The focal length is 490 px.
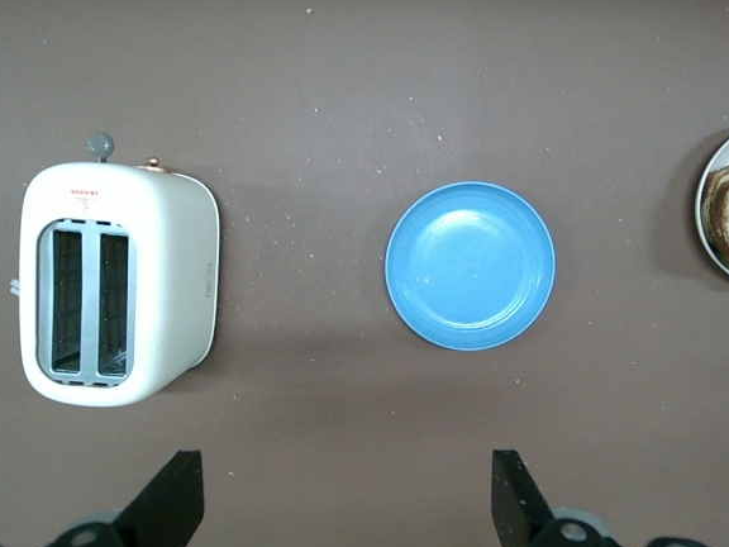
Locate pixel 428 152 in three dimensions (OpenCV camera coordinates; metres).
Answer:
(0.076, -0.143, 0.579)

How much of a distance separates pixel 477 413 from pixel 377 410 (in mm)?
126

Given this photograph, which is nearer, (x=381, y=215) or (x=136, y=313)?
(x=136, y=313)

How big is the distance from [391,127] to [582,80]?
0.761 ft

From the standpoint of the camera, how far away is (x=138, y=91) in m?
0.578

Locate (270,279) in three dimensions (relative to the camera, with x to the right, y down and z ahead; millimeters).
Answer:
(-114, 7, 599)

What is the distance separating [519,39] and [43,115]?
0.564m

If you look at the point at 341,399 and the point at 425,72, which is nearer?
the point at 425,72

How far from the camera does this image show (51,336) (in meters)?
0.446

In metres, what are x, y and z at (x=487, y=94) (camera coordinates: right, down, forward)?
(0.145, -0.211, 0.571)

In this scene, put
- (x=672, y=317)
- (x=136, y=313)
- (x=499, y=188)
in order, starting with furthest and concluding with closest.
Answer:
(x=672, y=317) → (x=499, y=188) → (x=136, y=313)

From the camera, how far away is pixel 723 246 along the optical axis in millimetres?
561

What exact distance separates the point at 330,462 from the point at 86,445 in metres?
0.310

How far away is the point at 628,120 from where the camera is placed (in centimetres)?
57.1

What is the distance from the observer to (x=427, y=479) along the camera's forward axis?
623 millimetres

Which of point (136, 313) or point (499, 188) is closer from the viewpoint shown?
point (136, 313)

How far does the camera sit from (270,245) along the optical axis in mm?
594

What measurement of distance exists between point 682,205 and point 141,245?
23.76 inches

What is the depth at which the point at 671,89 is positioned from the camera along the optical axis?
56.6cm

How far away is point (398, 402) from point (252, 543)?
26.9 cm

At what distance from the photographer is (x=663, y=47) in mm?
561

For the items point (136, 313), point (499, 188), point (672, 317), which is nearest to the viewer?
point (136, 313)

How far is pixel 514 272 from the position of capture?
1.915ft
